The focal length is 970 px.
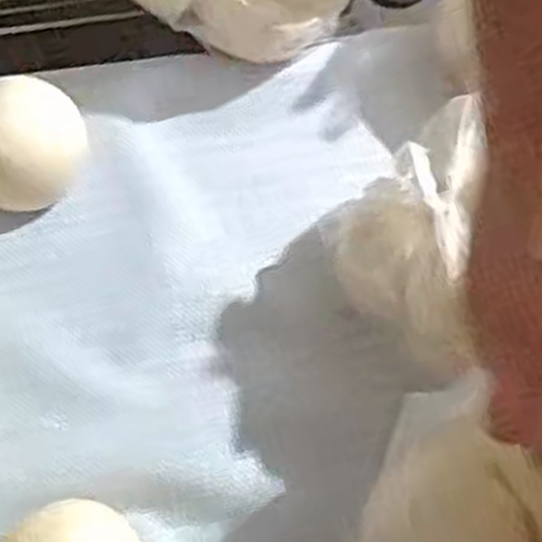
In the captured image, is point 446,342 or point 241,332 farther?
point 241,332

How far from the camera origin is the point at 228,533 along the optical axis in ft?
1.908

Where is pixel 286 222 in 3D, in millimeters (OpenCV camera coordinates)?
(10, -34, 676)

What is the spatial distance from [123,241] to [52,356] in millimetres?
93

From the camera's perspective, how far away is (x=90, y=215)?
25.95 inches

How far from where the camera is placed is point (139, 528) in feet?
1.904

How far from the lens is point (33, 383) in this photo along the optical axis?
61.5 centimetres

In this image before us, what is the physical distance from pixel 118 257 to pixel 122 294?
0.026 m

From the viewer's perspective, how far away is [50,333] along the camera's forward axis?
0.631 m

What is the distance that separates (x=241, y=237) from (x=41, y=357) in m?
0.159

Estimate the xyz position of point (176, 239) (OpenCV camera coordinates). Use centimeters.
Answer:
(-6.5, -2.1, 66.4)

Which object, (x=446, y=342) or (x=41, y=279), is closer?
(x=446, y=342)

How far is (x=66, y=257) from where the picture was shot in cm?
65.0

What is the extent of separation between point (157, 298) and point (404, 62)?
0.850 ft

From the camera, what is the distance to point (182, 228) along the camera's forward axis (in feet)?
2.187

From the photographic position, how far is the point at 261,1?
2.066 ft

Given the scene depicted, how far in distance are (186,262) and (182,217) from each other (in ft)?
0.109

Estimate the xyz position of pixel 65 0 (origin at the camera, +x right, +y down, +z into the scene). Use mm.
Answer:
(-152, -199, 713)

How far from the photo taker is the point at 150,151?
0.678m

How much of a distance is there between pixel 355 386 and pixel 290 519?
95 millimetres
